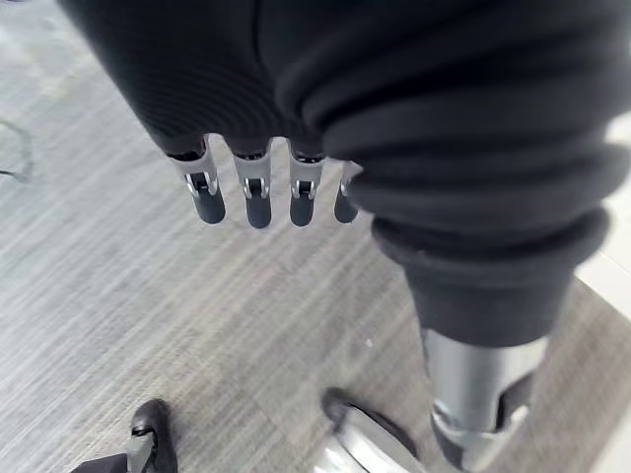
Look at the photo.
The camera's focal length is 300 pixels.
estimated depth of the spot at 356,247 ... 0.582 m
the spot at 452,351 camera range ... 0.079 m
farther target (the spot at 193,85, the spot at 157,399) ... the spot at 157,399
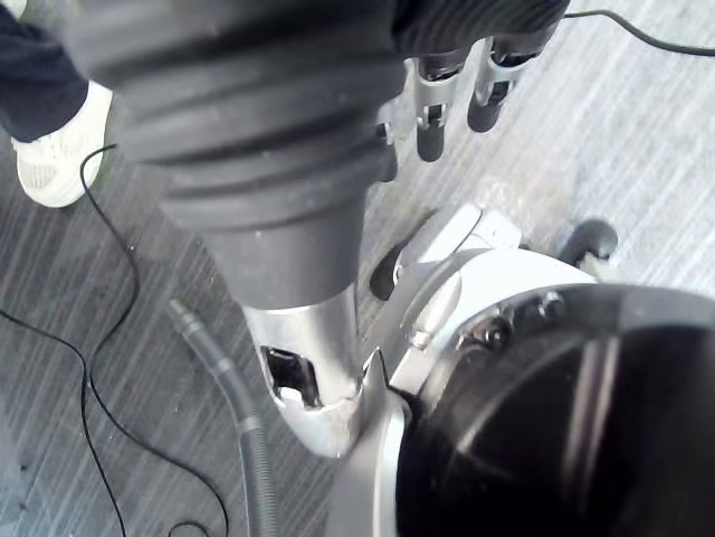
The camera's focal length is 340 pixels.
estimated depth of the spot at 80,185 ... 0.651 m
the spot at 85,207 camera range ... 0.667 m
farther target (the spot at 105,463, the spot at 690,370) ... the spot at 105,463
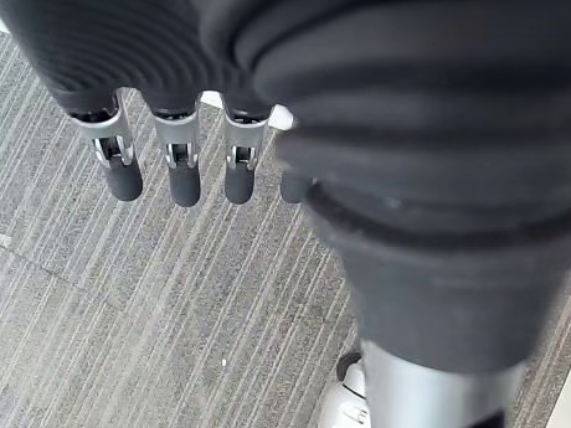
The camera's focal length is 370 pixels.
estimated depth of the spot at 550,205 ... 0.072 m
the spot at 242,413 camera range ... 0.526 m
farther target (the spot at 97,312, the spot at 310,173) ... the spot at 97,312
